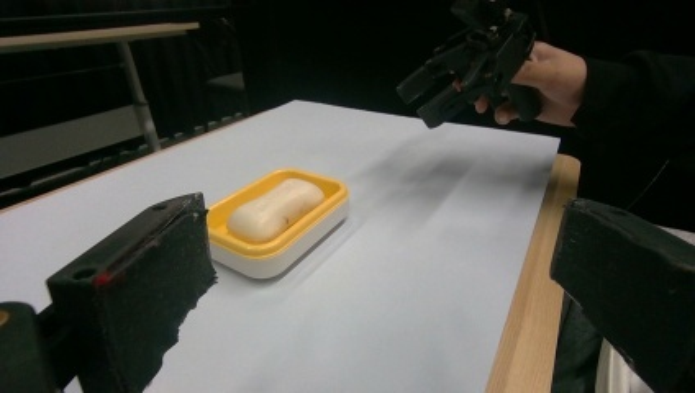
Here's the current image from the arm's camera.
- Of the two, the surface at column 664, row 364 and the surface at column 94, row 226, which is closest to the camera?
1) the surface at column 94, row 226
2) the surface at column 664, row 364
- 2
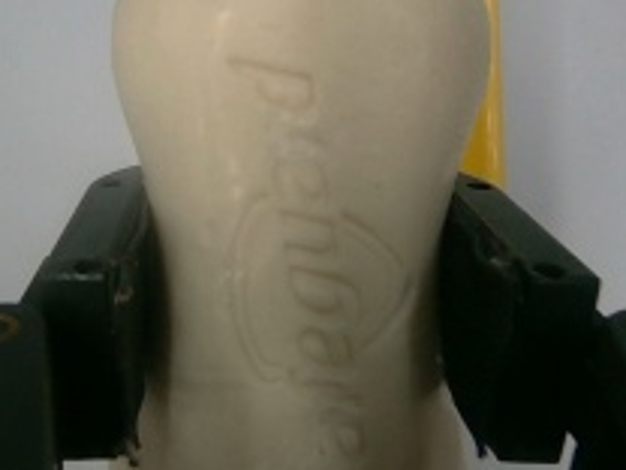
- Of the two, the surface at column 16, row 1 and the surface at column 260, row 176, which is closest to the camera?
1) the surface at column 260, row 176
2) the surface at column 16, row 1
- 1
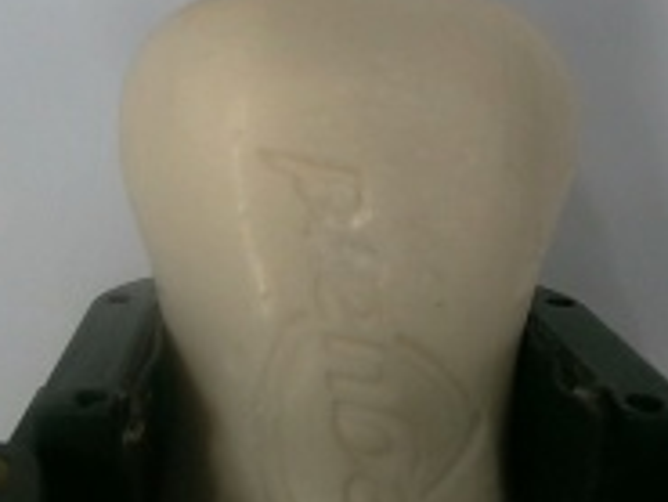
- Of the two, the surface at column 463, row 337 and the surface at column 34, row 23, which is closest to the camera?
1) the surface at column 34, row 23
2) the surface at column 463, row 337
- 2
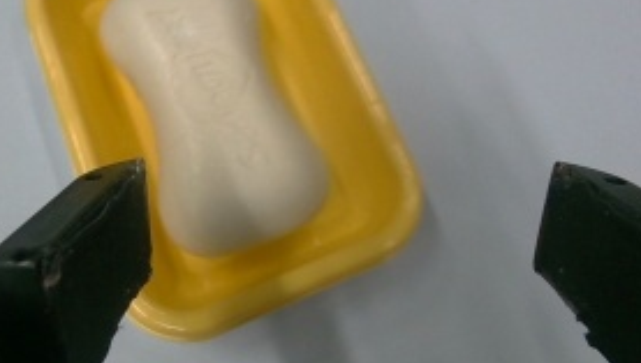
- Of the two, the surface at column 274, row 52 and the surface at column 482, row 17, which is closest to the camera?
1) the surface at column 482, row 17
2) the surface at column 274, row 52
- 2
